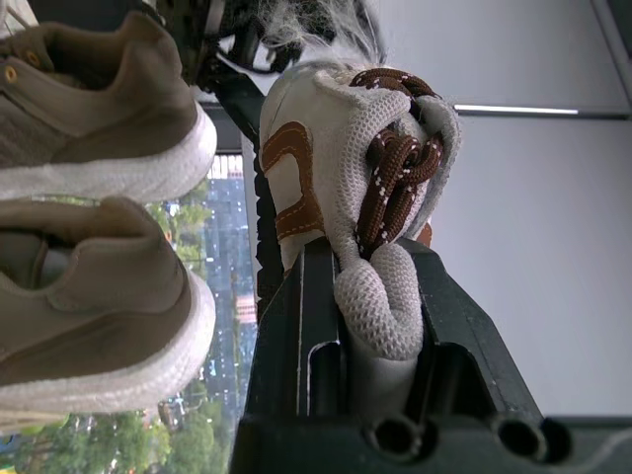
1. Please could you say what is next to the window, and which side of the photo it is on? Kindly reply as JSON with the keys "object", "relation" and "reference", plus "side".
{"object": "pair of beige-brown shoes", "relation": "next to", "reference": "window", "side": "left"}
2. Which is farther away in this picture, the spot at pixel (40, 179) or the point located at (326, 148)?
The spot at pixel (40, 179)
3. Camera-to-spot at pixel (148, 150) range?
10.0in
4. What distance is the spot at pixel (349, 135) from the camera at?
2.9in
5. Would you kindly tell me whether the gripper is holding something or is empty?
Holding something
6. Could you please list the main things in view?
Shoes, a black gripper, a window, greenery outside
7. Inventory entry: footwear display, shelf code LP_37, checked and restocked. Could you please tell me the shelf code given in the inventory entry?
The shelf code is LP_37.
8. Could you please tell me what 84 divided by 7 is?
12
